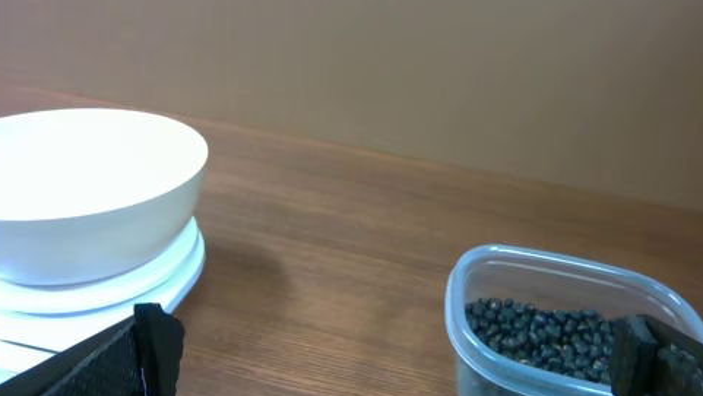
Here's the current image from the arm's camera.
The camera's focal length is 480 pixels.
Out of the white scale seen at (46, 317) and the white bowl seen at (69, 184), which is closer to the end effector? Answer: The white scale.
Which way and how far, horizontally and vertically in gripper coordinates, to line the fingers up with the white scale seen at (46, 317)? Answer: Left by 216 mm, down by 135 mm.
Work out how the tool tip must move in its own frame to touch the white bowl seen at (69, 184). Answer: Left by 266 mm, down by 102 mm, forward by 263 mm.
